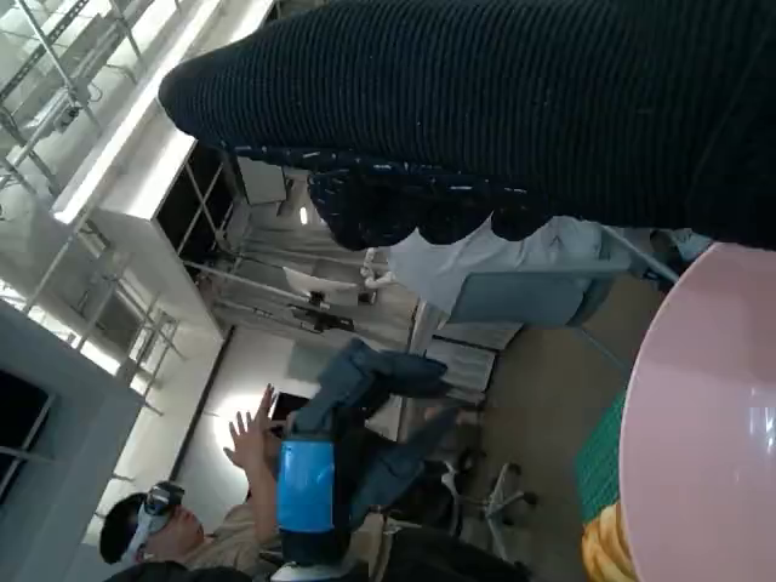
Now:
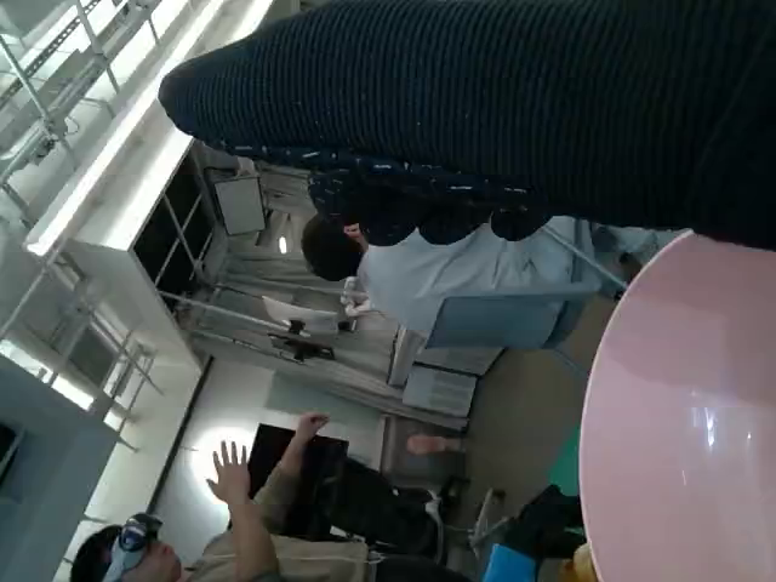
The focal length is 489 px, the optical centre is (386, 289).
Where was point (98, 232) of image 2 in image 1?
[122, 201]
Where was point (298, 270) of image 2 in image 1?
[319, 242]
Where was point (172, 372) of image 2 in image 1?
[195, 340]
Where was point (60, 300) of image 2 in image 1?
[86, 267]
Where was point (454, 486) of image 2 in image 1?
[469, 458]
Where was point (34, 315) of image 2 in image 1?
[62, 282]
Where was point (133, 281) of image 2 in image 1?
[157, 250]
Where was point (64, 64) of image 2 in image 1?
[86, 30]
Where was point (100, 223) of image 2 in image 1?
[123, 192]
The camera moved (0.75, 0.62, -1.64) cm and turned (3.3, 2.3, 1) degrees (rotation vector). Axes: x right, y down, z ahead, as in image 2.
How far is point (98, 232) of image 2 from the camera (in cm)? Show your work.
Same point in image 1: (122, 201)
Lens distortion: small
With the camera's turn undone = (122, 201) rotated by (-3.3, -2.3, -1) degrees = (97, 233)
Parallax in x = 97 − 98 = -1 px, too small to triangulate
Estimated depth ≈ 281.9 cm
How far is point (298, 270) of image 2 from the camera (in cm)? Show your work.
Same point in image 1: (319, 242)
Lens distortion: small
With the camera's turn undone = (319, 242) rotated by (-3.3, -2.3, -1) degrees = (299, 271)
Parallax in x = 299 − 298 = 1 px, too small to triangulate
Estimated depth ≈ 483.0 cm
